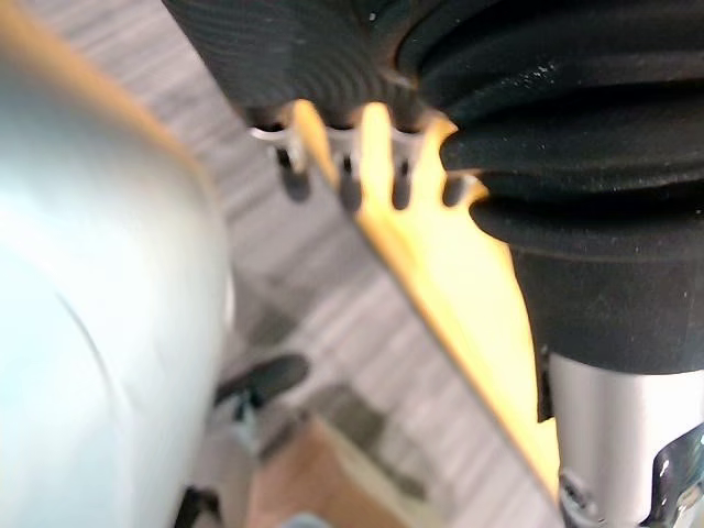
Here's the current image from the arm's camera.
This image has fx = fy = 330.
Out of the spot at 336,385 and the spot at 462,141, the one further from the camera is the spot at 336,385.
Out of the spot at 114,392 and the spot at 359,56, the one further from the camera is the spot at 114,392.
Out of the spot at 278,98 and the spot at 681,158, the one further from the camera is the spot at 278,98.
